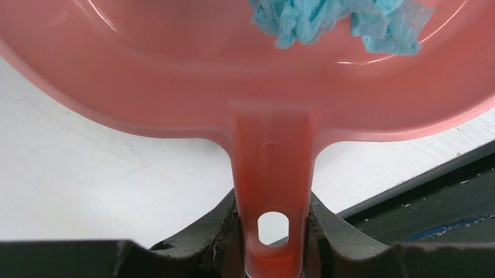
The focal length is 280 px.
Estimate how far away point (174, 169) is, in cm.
18.1
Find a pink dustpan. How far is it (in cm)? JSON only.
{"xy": [164, 68], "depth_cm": 10.1}
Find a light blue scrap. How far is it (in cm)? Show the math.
Location: (389, 20)
Opposite edges: (258, 27), (423, 27)
Span in pixels = 423 - 258 = 165 px
Physical span ≈ 5.6 cm
Depth = focal length * physical span / span in pixels = 280 * 5.6 / 165 = 9.5 cm
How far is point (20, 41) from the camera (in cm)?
7.5
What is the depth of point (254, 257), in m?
0.112
